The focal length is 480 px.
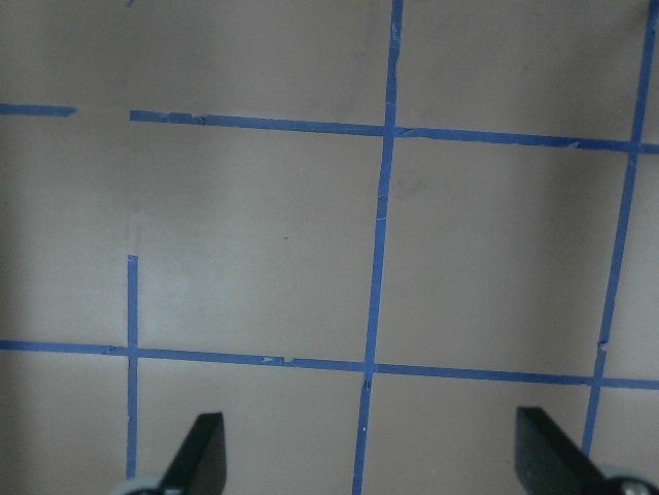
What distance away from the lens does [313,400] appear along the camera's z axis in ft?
1.638

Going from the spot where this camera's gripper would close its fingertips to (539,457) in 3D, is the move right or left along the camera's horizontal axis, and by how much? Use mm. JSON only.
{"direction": "right", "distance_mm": 44}

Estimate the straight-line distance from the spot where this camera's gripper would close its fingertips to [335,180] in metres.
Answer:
0.328

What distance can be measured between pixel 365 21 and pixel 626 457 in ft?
1.721

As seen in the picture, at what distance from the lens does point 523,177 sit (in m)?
0.462

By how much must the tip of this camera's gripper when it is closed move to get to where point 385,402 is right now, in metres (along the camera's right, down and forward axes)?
(0.041, 0.106, 0.340)

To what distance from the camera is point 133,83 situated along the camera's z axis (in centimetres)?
45.2

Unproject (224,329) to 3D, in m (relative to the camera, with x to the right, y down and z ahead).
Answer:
(-0.114, 0.087, 0.488)

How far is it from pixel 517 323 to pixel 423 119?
0.226m

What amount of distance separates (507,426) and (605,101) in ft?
1.118

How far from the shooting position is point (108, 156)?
1.517 ft

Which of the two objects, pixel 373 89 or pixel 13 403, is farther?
pixel 13 403

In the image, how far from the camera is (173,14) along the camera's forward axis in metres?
0.442

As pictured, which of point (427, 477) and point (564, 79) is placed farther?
point (427, 477)

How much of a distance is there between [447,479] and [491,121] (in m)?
0.376

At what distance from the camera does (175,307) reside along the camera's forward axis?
48.5cm

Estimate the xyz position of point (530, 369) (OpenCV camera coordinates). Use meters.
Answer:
(0.202, 0.130, 0.493)

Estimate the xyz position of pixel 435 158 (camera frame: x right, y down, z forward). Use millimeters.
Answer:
(96, -83, 460)

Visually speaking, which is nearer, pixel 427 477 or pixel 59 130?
pixel 59 130

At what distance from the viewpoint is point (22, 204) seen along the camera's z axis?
0.470 meters

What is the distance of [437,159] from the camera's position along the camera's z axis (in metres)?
0.461

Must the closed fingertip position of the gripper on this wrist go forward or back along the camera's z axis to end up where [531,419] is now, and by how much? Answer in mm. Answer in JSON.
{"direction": "back", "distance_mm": 24}

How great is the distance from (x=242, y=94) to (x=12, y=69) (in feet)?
0.725

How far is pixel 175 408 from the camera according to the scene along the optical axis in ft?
1.646

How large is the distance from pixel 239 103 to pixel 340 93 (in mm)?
97
